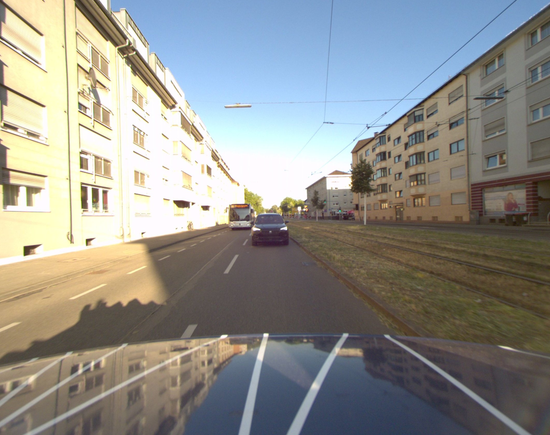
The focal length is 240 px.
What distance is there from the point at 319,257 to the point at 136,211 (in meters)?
12.8

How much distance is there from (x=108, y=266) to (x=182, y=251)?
3.89 metres

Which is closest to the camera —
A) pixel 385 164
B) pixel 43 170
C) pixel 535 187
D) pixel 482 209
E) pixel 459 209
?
pixel 43 170

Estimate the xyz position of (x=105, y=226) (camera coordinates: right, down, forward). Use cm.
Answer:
(-890, 48, 1197)

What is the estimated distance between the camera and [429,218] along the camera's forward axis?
30690 mm

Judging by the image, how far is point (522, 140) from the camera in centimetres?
1947

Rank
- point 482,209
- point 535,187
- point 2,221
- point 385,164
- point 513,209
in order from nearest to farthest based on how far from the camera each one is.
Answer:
point 2,221, point 535,187, point 513,209, point 482,209, point 385,164

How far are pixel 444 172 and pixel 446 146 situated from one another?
2.95 m

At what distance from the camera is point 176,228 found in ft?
71.1

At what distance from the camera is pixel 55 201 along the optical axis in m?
9.04

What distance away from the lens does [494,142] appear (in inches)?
856

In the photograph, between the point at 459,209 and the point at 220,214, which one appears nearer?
the point at 459,209

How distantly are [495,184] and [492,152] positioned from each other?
291 centimetres

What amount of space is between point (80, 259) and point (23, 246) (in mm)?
1653

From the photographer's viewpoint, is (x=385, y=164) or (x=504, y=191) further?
(x=385, y=164)

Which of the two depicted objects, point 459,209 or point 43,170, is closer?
point 43,170

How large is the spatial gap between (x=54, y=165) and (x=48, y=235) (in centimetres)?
277

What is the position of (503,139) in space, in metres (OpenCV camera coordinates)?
(19.57, -6.70, 20.95)

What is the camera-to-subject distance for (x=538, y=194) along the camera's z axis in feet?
62.3

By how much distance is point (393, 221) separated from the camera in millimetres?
39323

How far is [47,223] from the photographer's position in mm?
8673

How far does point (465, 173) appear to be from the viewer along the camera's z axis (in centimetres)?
2500

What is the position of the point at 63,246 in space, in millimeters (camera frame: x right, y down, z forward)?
(-8727, 1207, 9316)
